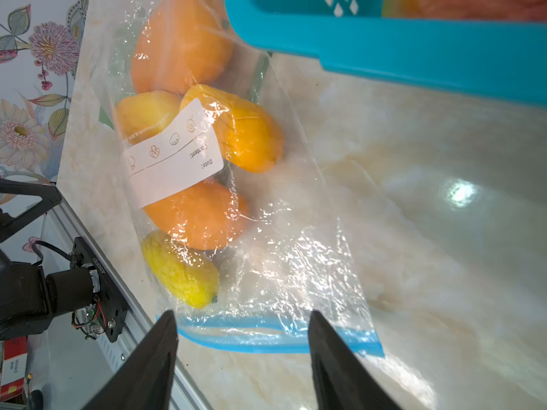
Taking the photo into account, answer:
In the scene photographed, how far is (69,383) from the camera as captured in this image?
1.445ft

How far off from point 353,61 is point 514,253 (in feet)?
0.464

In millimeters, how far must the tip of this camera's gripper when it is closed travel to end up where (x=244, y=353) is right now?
165

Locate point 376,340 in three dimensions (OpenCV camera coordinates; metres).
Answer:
(0.066, 0.083, 0.163)

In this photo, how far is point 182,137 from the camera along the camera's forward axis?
17.1cm

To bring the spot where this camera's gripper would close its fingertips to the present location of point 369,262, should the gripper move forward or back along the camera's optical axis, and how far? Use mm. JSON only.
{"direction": "forward", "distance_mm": 82}

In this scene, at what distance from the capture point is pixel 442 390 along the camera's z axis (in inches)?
6.40

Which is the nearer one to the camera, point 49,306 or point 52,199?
point 52,199

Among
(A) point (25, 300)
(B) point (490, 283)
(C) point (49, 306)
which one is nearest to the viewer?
(B) point (490, 283)

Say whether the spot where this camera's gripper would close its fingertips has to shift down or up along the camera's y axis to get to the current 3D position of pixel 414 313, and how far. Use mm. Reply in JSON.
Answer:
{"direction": "down", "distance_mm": 20}

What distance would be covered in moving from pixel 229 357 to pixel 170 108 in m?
0.235

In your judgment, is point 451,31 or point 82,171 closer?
point 451,31

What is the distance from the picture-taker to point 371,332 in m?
0.169

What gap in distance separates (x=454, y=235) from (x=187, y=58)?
0.230 m

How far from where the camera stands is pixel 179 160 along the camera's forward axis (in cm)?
17.7

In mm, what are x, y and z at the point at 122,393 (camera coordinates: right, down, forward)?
(-41, 47, 59)

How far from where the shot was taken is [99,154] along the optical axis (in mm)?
372

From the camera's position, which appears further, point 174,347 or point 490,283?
point 490,283

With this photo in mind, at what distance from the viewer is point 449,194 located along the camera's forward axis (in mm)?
158

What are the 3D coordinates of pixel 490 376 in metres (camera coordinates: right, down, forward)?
(0.123, 0.092, 0.152)

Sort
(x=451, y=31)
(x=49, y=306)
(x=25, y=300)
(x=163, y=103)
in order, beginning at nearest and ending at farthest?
(x=451, y=31), (x=163, y=103), (x=25, y=300), (x=49, y=306)

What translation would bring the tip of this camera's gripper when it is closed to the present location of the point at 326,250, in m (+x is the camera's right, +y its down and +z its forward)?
(0.053, -0.013, 0.096)

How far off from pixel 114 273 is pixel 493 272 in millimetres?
443

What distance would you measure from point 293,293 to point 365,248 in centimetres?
7.0

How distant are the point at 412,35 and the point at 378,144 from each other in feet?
0.339

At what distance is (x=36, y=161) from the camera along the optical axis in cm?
46.4

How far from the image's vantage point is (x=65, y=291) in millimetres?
316
